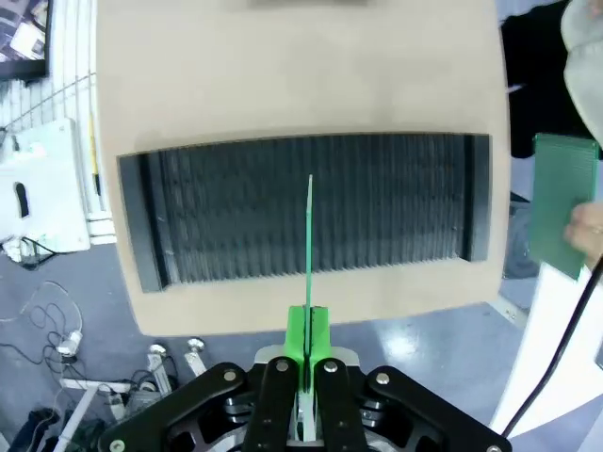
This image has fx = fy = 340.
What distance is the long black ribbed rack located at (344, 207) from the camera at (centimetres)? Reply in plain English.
That's 42.7 centimetres.
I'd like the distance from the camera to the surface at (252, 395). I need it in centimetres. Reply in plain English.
It's roughly 10.6 centimetres from the lens.
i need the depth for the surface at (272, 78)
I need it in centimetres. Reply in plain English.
It's roughly 39.5 centimetres from the lens.
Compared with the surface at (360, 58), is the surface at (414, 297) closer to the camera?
No.
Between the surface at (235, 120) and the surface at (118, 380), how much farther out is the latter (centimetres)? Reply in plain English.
Approximately 110.0 centimetres.
